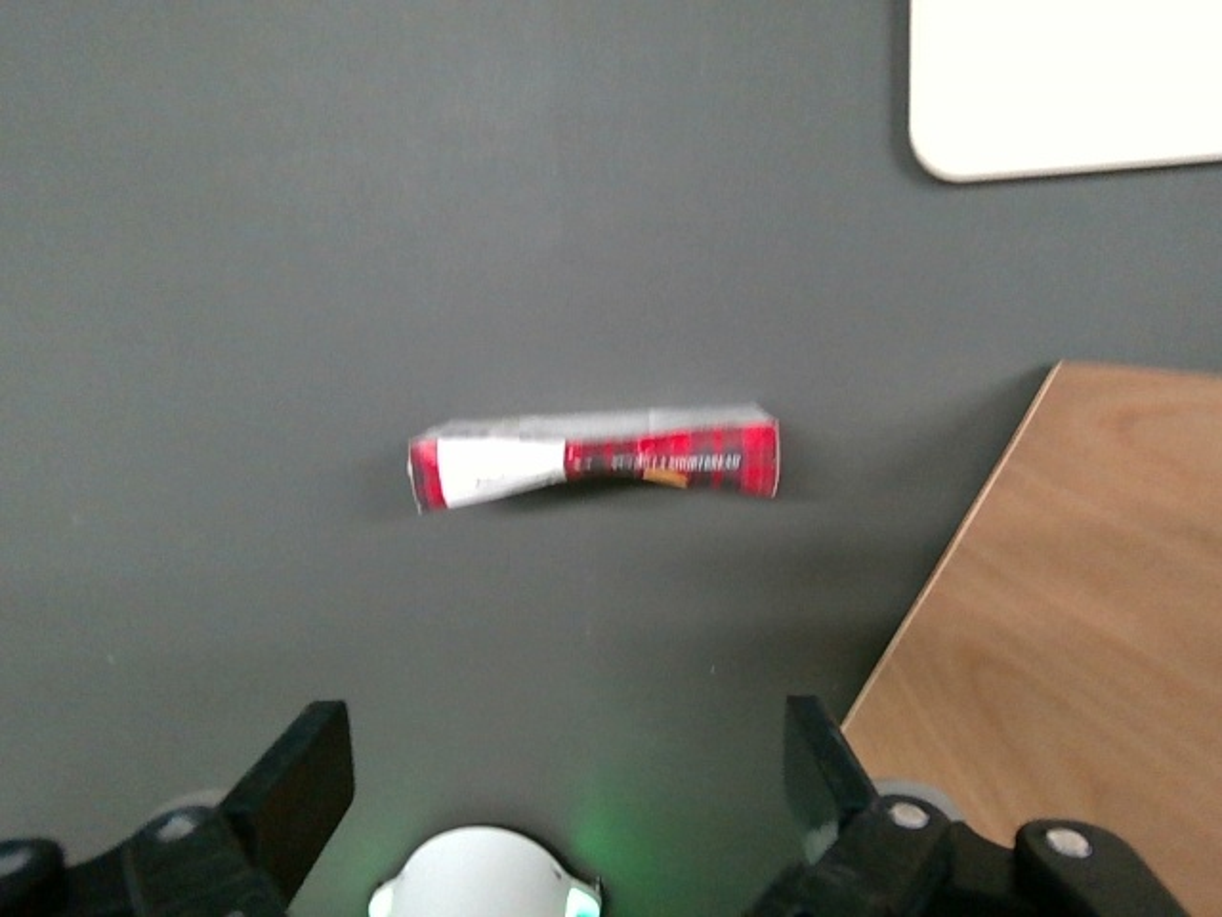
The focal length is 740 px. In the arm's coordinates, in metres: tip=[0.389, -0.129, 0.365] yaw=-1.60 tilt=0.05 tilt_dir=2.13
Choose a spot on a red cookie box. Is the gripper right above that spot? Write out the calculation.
Red cookie box: pixel (594, 463)
Where the gripper would land: (611, 473)
Error right in the picture ≈ -0.009 m
Error up in the picture ≈ 0.006 m
Picture right, in the arm's axes = (cos(yaw), sin(yaw)) = (cos(-1.60), sin(-1.60)) = (-0.029, -1.000)
Picture up, in the arm's axes = (-sin(yaw), cos(yaw)) = (1.000, -0.029)
Move = error right × picture right + error up × picture up = -0.009 × (-0.029, -1.000) + 0.006 × (1.000, -0.029) = (0.006, 0.009) m
Target = tip + move = (0.389, -0.129) + (0.006, 0.009) = (0.395, -0.120) m
Length of the move = √(0.006² + 0.009²) = 0.011 m
Lined up (within 0.02 m)? 0.011 < 0.02, so yes
